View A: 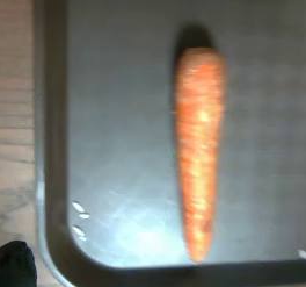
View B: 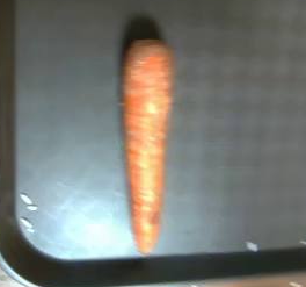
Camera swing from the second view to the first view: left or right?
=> left
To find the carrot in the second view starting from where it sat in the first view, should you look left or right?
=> left
